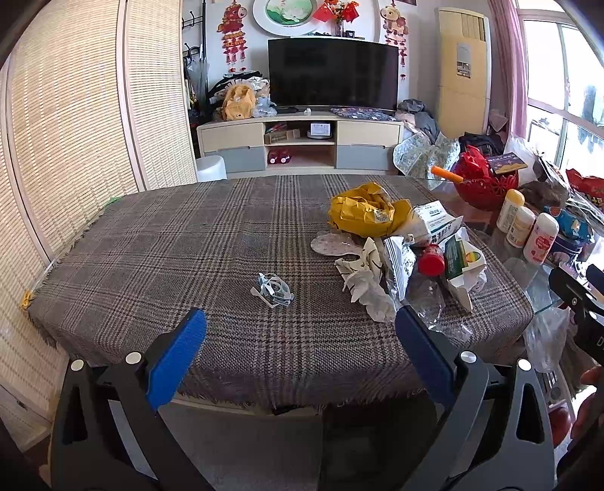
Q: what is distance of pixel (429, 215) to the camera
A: 368mm.
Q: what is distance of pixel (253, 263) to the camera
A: 341mm.
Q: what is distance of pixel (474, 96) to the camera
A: 1180mm.
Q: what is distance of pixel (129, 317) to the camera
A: 247mm.
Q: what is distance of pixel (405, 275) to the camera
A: 230mm.
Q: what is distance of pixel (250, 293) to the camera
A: 294mm.
